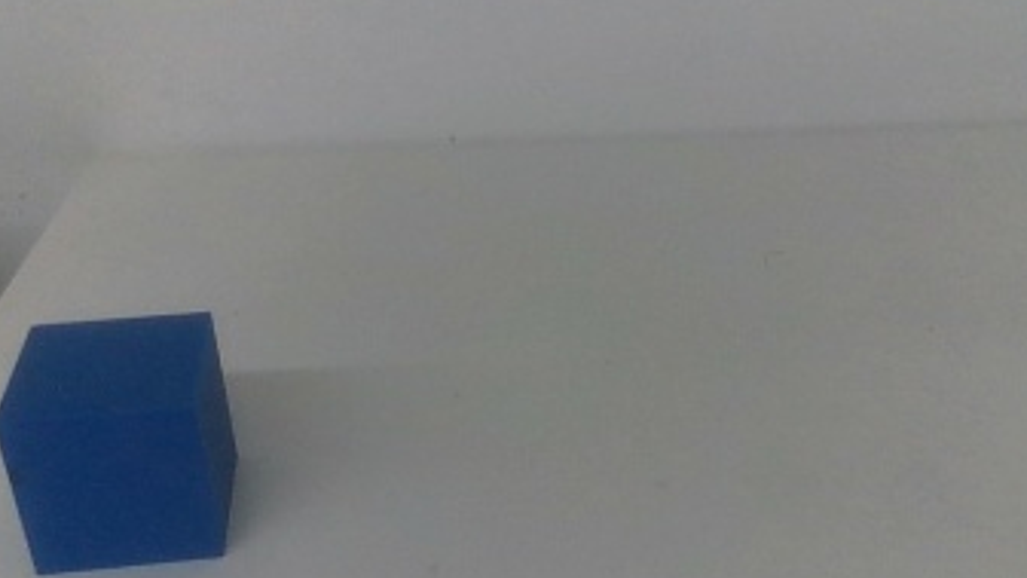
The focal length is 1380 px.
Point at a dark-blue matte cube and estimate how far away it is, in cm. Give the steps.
Location: (114, 420)
Edges: (103, 322), (127, 565)
Size in pixels = √((127 - 103)² + (565 - 322)²) = 244 px
True size ≈ 7.0 cm
Depth = focal length · true size / size in pixels = 1380 · 7.0 / 244 = 39.6 cm
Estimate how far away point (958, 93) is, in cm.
61.8
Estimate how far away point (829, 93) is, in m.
0.62
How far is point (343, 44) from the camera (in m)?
0.61
